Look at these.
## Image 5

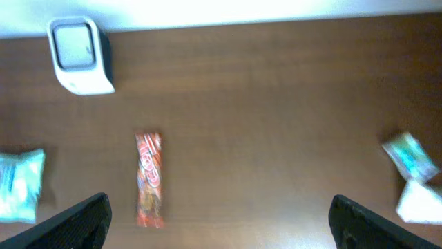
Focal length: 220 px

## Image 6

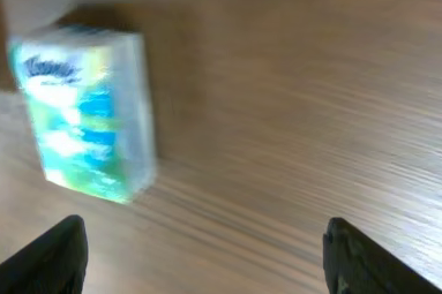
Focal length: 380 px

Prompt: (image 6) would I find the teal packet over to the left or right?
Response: left

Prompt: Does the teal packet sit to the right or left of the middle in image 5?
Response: right

